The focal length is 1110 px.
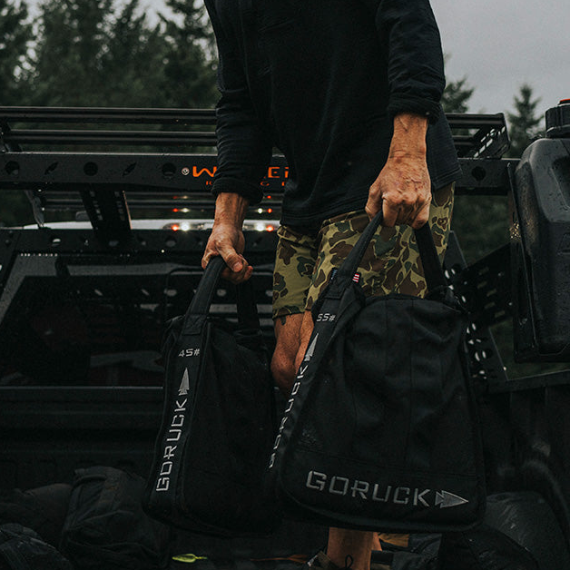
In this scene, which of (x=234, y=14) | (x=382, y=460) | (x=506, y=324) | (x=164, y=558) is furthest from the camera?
(x=506, y=324)

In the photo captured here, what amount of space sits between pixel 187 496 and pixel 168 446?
14 centimetres

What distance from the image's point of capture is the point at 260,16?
2.88 meters

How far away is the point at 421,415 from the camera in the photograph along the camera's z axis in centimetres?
236

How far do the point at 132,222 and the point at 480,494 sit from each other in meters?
3.20

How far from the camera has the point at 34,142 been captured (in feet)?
12.2

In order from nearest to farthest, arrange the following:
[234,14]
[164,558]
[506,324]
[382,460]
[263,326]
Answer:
[382,460], [234,14], [164,558], [263,326], [506,324]

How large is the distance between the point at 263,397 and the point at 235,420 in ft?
0.40

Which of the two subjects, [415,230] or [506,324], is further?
[506,324]

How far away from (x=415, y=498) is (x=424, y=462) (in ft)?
0.25

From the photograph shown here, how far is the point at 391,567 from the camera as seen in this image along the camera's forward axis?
3169mm

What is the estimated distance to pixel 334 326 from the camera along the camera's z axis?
239 centimetres

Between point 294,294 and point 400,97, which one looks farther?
point 294,294

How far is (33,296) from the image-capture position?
15.8 ft

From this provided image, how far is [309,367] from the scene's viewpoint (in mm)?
2366

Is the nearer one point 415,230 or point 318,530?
point 415,230

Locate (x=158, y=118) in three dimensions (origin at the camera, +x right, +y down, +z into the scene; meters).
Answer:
(-0.45, -0.59, 3.88)

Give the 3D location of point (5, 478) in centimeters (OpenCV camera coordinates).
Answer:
(-112, 78, 447)

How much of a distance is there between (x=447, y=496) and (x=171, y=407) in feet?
2.30

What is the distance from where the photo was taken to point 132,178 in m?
3.53

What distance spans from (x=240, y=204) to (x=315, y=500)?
1.17m

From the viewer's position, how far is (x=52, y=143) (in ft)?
12.5

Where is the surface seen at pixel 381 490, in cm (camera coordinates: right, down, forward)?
(20, 42, 232)
